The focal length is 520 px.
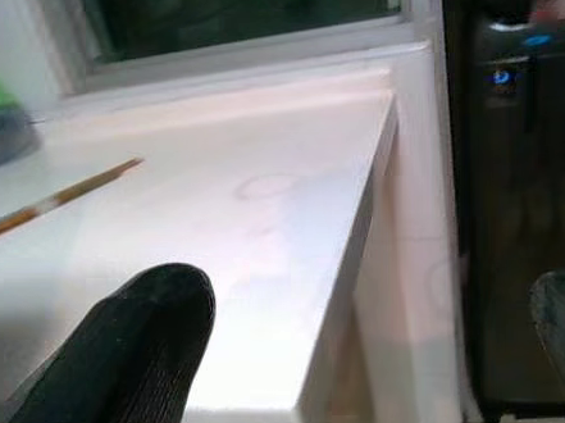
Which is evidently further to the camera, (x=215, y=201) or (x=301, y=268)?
(x=215, y=201)

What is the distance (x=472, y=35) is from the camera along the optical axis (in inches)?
29.73

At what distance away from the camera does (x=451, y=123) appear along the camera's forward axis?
0.801m

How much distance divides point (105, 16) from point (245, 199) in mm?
587

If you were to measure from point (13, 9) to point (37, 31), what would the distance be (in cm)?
4.0

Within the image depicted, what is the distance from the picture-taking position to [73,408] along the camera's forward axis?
2.44 inches

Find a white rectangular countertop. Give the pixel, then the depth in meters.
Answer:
(268, 250), 0.339 meters

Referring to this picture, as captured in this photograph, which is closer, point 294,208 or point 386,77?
point 294,208

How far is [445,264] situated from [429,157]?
173 millimetres

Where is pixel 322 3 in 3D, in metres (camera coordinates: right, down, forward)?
(0.059, -0.307, 0.780)

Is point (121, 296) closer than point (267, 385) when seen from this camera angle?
Yes

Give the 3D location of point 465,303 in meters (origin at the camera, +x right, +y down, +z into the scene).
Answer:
(0.339, 0.170, 0.932)

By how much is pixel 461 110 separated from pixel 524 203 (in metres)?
0.192

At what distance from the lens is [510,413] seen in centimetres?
100.2

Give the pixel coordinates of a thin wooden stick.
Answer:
(30,213)

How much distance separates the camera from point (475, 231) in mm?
867

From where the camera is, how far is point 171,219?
426 millimetres

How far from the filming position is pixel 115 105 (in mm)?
834

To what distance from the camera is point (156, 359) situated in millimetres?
75
